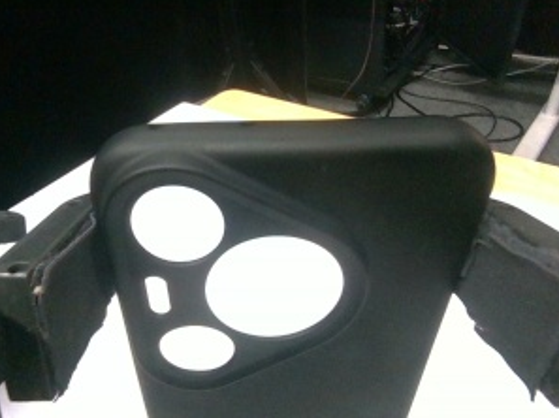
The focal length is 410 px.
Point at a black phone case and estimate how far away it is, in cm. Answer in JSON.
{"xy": [366, 187], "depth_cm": 7.4}
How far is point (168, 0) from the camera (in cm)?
129.3
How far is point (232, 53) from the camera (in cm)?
152.8
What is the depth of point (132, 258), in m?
0.081
